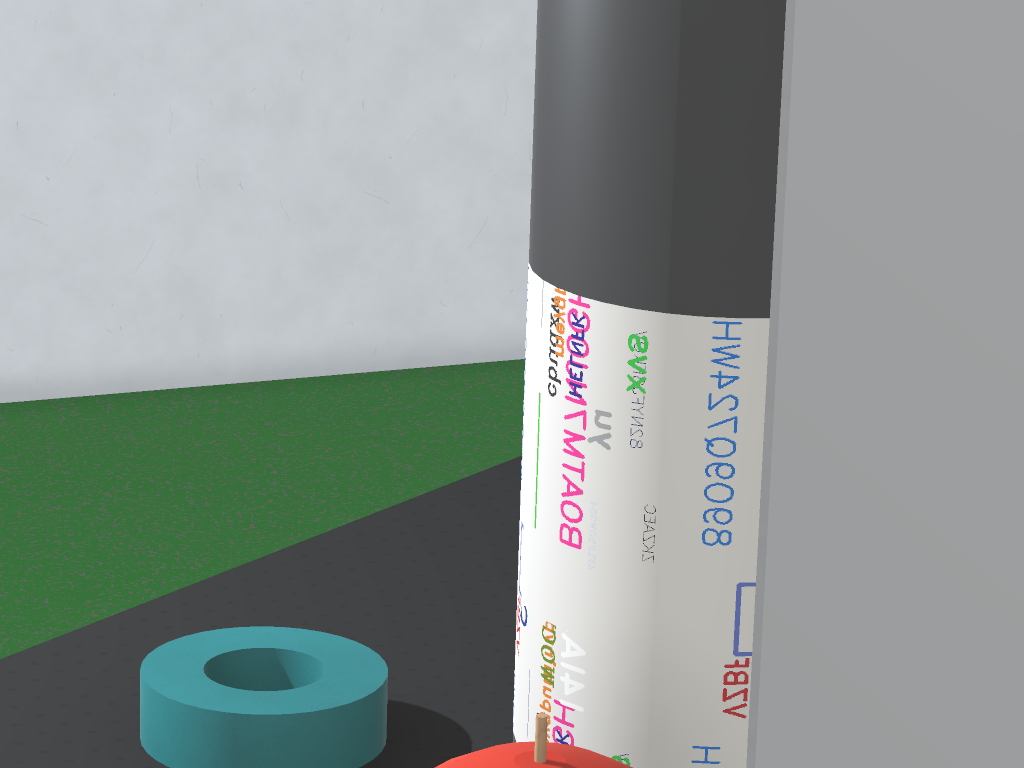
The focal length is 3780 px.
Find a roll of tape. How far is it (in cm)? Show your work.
Location: (263, 700)
Edges: (140, 696), (386, 696)
Apparent size = 386 - 140 = 246 px
True size: about 6.4 cm
Distance = focal length * true size / apparent size = 3780 * 6.4 / 246 = 98.3 cm
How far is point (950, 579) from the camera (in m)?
0.686
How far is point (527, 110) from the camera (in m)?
3.640
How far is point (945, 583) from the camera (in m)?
0.686
